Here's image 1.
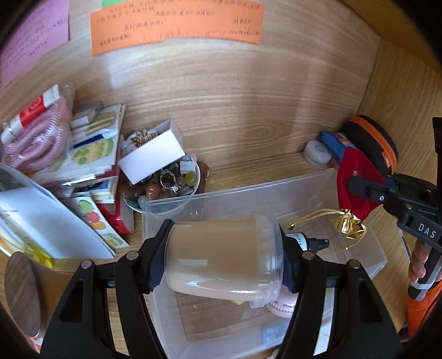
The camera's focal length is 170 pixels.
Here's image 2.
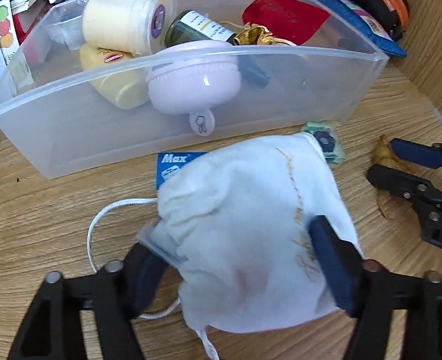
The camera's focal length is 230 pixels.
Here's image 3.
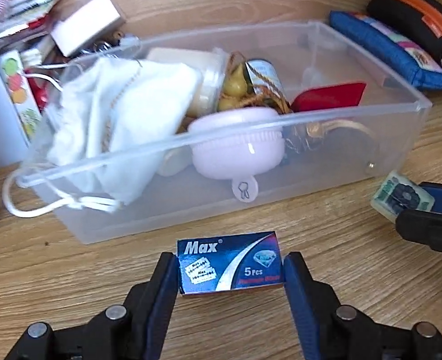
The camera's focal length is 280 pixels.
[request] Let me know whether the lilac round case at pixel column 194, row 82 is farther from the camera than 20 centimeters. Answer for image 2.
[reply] no
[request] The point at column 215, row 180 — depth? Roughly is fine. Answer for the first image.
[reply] Its depth is about 28 centimeters.
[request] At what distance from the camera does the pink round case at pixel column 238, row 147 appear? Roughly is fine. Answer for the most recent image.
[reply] I'd say 14 centimeters.
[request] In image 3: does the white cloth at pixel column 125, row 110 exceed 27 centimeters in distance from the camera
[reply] no
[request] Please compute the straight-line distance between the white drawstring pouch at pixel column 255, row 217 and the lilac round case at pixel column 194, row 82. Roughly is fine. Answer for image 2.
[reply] Roughly 7 centimeters.
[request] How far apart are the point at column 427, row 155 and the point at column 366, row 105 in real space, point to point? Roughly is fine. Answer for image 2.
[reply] About 9 centimeters apart.
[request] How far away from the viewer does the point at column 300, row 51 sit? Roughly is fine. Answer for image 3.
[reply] 27 centimeters from the camera.
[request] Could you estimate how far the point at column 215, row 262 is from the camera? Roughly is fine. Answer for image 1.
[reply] That's 8 centimeters.
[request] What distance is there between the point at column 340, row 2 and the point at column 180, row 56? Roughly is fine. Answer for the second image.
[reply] Just about 31 centimeters.
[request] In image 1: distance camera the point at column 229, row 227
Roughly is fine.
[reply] Looks like 10 centimeters.
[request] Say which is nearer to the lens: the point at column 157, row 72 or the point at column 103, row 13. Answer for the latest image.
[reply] The point at column 157, row 72 is closer.
